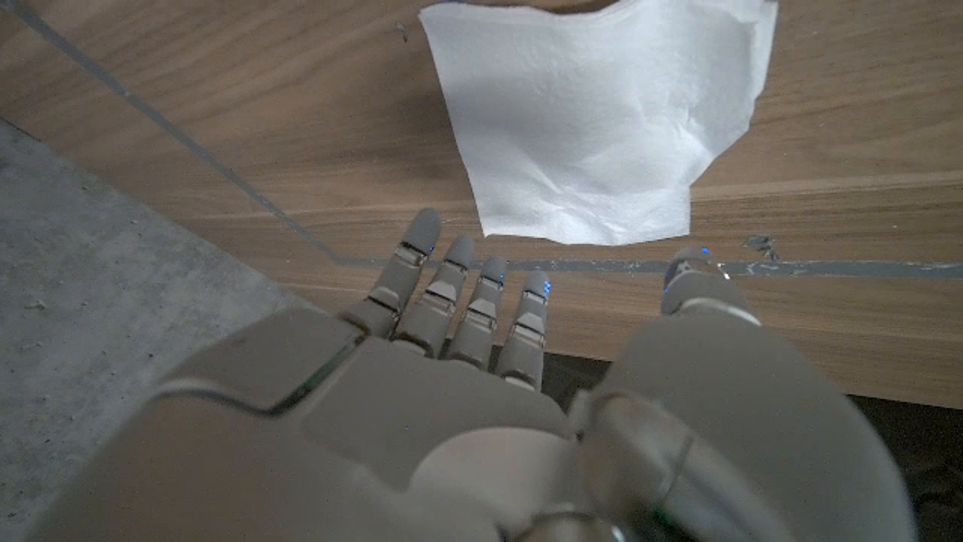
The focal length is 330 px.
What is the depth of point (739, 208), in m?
0.19
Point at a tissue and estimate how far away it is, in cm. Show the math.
Position in the image: (598, 112)
Endpoints: (452, 122), (748, 122)
Size in pixels = 748 - 452 = 296 px
Physical size ~ 14.3 cm
Depth = focal length * physical size / size in pixels = 330 * 14.3 / 296 = 15.9 cm
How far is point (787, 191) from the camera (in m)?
0.17
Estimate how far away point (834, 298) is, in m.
0.24
